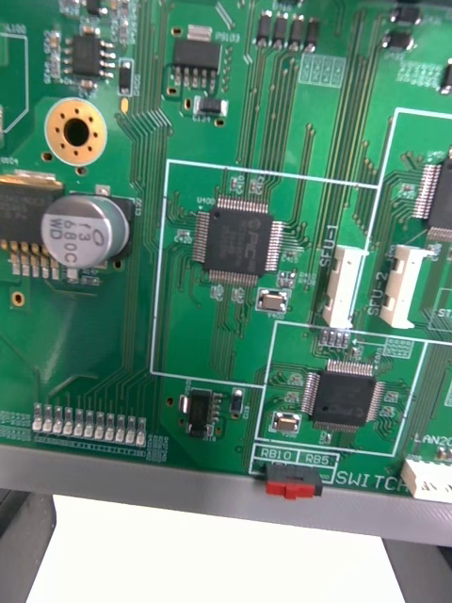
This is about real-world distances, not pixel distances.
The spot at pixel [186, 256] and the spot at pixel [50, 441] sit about 46 mm from each other.
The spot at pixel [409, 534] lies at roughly 75 mm from the camera.
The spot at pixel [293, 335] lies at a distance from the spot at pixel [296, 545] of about 249 mm.
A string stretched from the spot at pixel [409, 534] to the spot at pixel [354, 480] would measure 18 mm.
